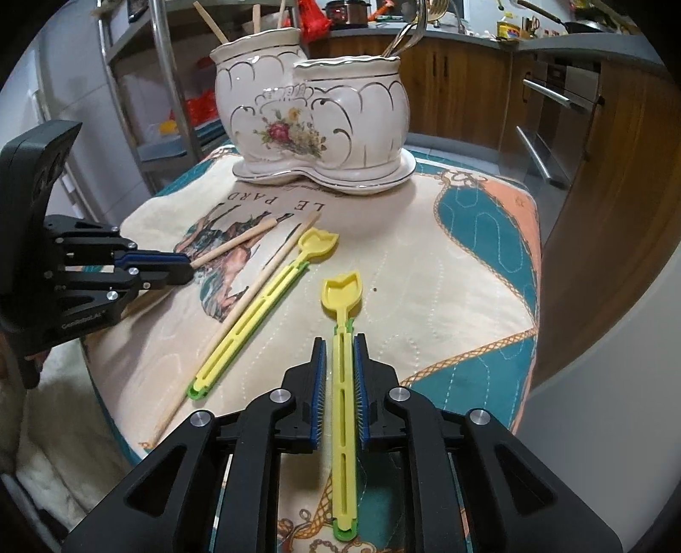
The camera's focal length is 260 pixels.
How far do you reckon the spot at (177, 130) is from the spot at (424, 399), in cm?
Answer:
77.0
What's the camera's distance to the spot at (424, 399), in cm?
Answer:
7.3
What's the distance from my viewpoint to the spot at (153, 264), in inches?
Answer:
5.7
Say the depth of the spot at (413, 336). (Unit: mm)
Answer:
130
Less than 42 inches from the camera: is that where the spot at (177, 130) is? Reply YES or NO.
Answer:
YES
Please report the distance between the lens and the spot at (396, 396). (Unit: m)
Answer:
0.075
